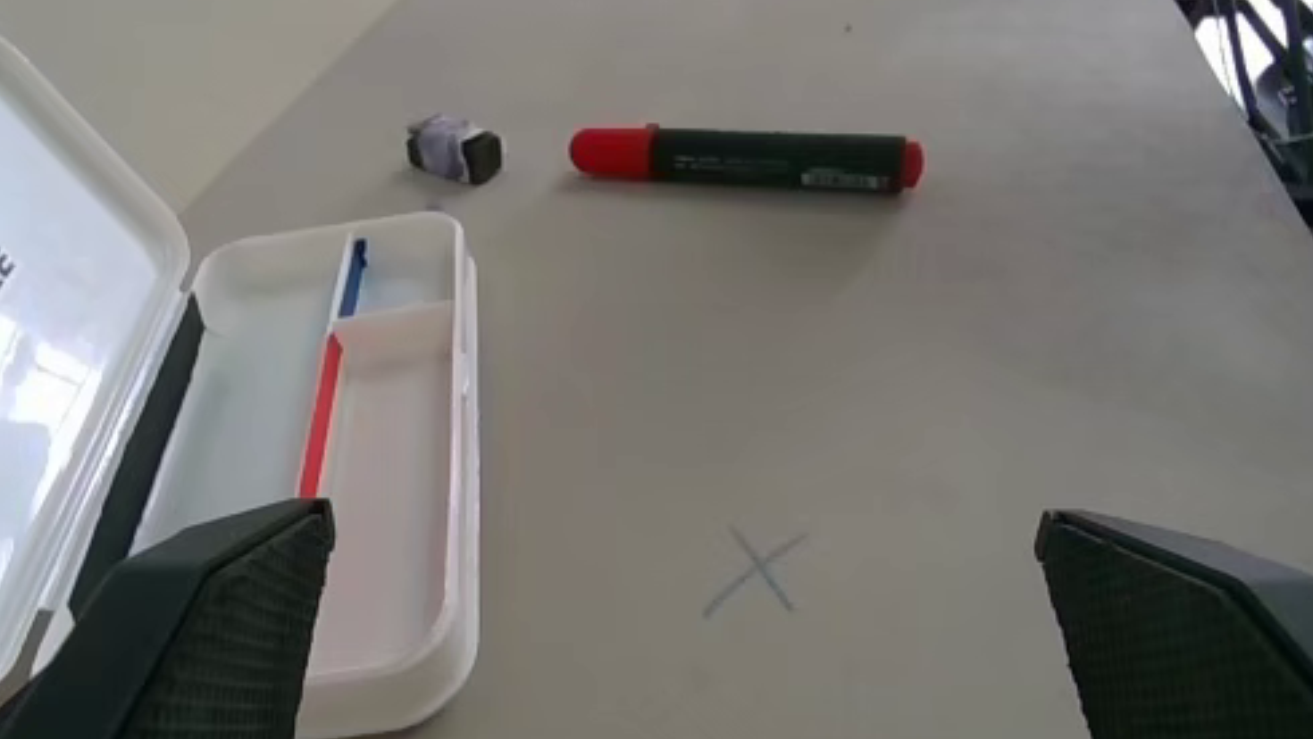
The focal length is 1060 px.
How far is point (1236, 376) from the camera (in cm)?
27.6
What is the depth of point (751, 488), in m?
0.258
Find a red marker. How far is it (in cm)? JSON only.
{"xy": [791, 161], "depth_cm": 36.8}
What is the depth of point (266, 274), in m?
0.346
